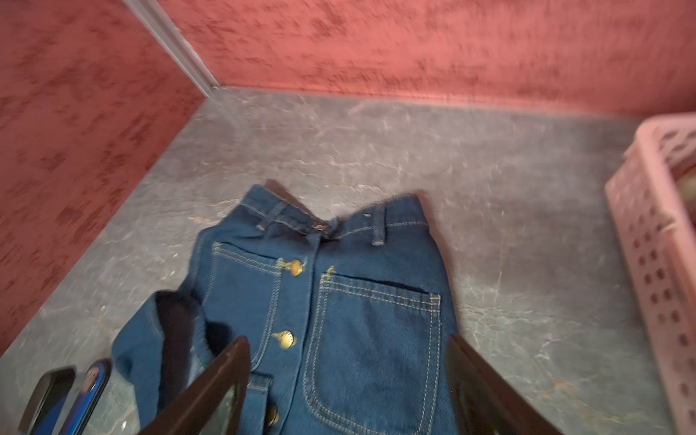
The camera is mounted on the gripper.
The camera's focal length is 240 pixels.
is the point at [281, 266] further away than 20 cm from cam
(yes/no) -> Yes
I'd like the distance from the camera to the skirt at [369, 320]. Answer in a sentence. -> The skirt at [369, 320] sits 25.9 cm from the camera.
Distance of the point at [585, 308] from the lens? Answer in a sentence. -> The point at [585, 308] is at a depth of 22.9 cm.
Checking: how far is the point at [583, 274] from my camera right now? Answer in a sentence. -> Relative to the camera, the point at [583, 274] sits at a depth of 24.0 cm.
the depth at the point at [597, 407]? Answer in a sentence. -> The distance between the lens and the point at [597, 407] is 20.0 cm.
Depth to the point at [339, 410], please. Answer in a sentence. -> The point at [339, 410] appears at a camera distance of 23.8 cm.
